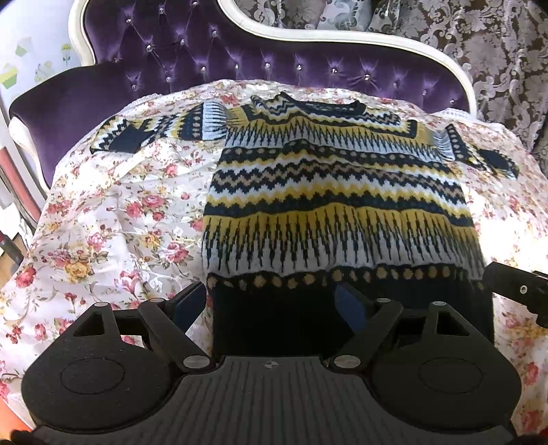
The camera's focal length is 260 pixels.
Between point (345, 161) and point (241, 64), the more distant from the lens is point (241, 64).
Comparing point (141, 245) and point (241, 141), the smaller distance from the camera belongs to point (141, 245).
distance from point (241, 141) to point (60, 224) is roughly 319 mm
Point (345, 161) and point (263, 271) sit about 199 mm from each other.
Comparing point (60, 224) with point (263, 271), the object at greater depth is point (60, 224).
